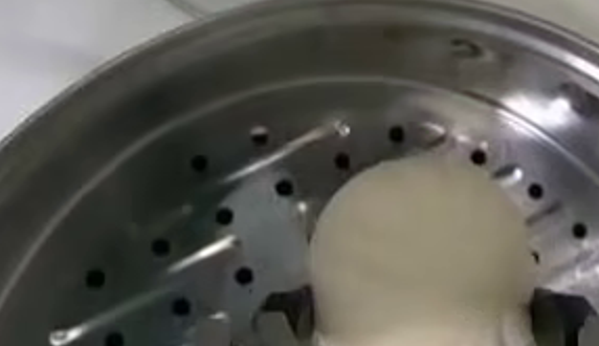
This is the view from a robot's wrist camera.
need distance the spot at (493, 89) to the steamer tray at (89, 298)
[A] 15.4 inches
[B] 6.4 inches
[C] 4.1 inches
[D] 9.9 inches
[B] 6.4 inches

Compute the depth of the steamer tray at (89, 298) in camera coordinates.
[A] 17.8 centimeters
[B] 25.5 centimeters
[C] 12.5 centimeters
[B] 25.5 centimeters

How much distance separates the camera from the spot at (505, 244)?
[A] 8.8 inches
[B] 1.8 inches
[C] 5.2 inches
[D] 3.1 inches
[A] 8.8 inches

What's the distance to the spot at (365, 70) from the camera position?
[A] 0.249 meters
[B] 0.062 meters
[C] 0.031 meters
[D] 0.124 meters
[A] 0.249 meters

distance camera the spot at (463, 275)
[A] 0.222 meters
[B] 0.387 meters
[A] 0.222 meters

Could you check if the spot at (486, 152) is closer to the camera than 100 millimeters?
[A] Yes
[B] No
[B] No

